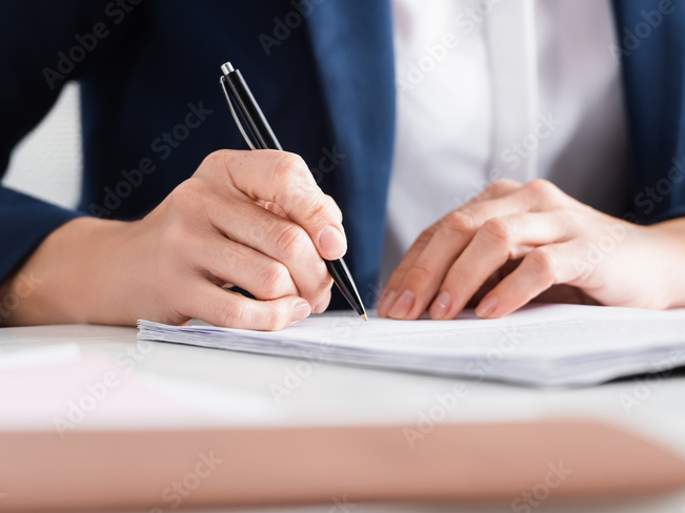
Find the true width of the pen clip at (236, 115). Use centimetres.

The pen clip at (236, 115): about 0.4 centimetres.

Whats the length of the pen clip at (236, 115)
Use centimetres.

Around 3.7 centimetres, longest side.

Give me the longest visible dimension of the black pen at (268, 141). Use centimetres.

It's about 13.1 centimetres long.

